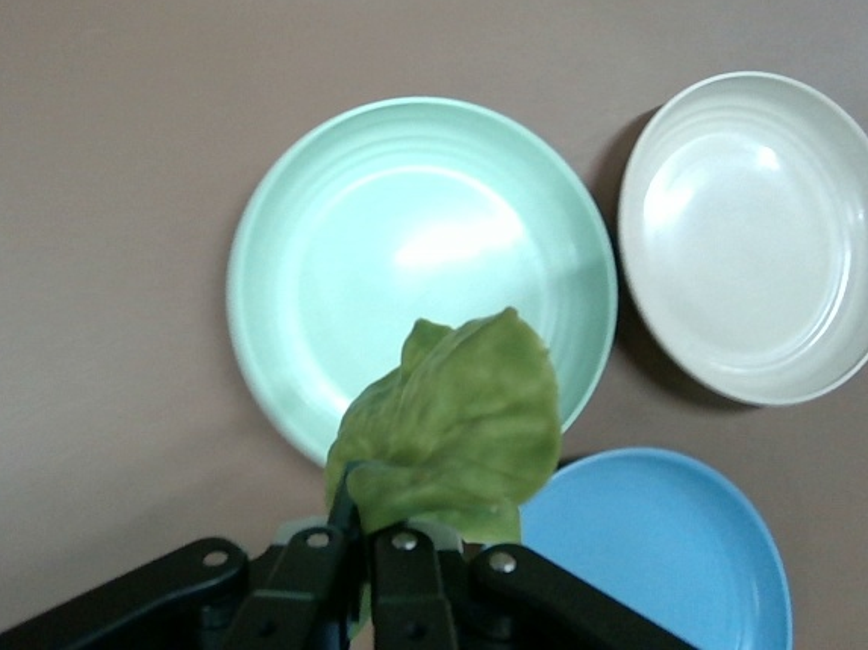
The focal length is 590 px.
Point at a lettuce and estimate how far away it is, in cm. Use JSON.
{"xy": [456, 425], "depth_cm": 13.7}
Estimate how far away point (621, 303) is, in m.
0.35
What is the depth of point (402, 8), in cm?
33.5
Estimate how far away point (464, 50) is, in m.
0.34
